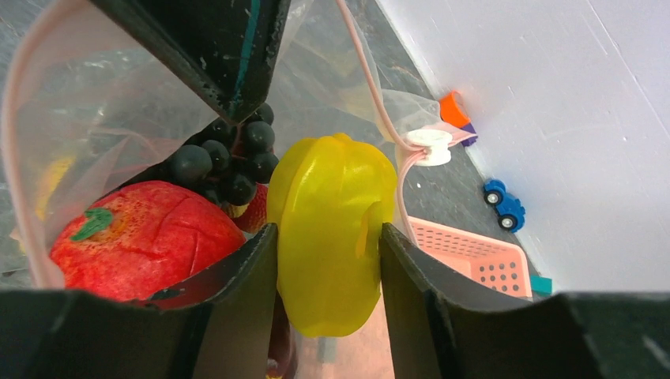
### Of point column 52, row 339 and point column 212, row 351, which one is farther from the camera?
point column 212, row 351

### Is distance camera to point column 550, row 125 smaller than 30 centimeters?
no

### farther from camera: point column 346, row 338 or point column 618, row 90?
point column 618, row 90

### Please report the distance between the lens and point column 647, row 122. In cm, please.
44.2

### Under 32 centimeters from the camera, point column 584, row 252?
no

